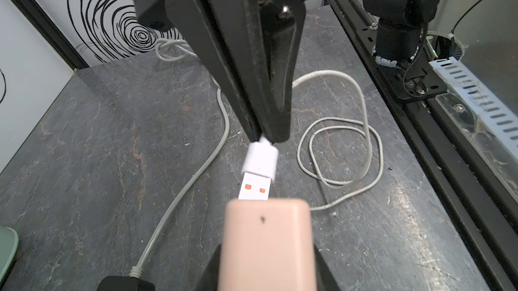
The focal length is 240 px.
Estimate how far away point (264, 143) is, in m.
0.114
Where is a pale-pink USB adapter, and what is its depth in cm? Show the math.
Pixel: (266, 258)
Endpoints: (219, 265), (316, 265)
Span in the image = 316 - 219 = 97 px
Real span ≈ 2.6 cm
Depth = focal length * real span / span in the image = 240 * 2.6 / 97 = 6.4 cm
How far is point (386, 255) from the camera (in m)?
0.244
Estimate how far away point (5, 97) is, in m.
0.528
